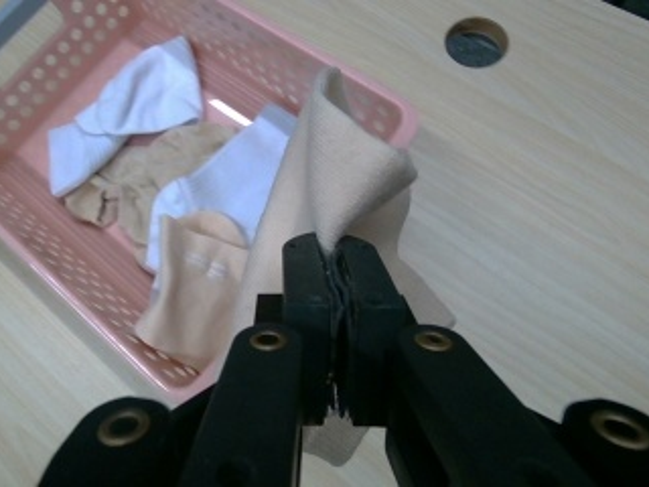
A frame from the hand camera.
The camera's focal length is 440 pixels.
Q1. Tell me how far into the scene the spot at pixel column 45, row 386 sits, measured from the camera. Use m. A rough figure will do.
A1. 0.30 meters

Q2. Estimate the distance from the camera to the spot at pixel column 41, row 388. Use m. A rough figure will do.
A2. 0.30 meters

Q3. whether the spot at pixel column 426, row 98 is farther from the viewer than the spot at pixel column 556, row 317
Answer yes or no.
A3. Yes

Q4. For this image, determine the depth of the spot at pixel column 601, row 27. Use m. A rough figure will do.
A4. 0.36 meters

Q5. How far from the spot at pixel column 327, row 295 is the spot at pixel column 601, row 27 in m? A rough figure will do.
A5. 0.40 meters

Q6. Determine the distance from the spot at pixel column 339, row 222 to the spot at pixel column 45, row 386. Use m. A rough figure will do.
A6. 0.30 meters

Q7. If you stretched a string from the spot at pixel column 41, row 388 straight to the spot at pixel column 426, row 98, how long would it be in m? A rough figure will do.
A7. 0.37 meters

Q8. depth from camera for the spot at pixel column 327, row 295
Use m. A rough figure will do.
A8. 0.08 meters

